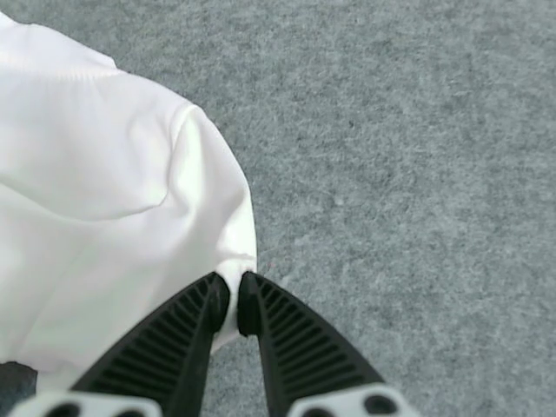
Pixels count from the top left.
Taking depth into account, what's the distance between pixel column 472, row 234 and pixel column 493, row 343?
4.6 cm
Who is nearer to the camera, pixel column 307, row 352 or pixel column 538, row 278?
Pixel column 307, row 352
Give me the range from the camera to pixel column 405, row 273.
17.2 cm
How far does pixel column 472, row 234 lie from the point of view of this shot?
17.8 cm
What distance is there between pixel column 269, row 116 and pixel column 405, row 273?
9.9 cm
How far is pixel column 493, row 343 from me, looking through this camera?
16.2 cm
How far is pixel column 234, row 361 located from pixel column 538, row 278?
13.4 cm
How far is pixel column 269, row 116 from where the picture was taken?
20.0 cm
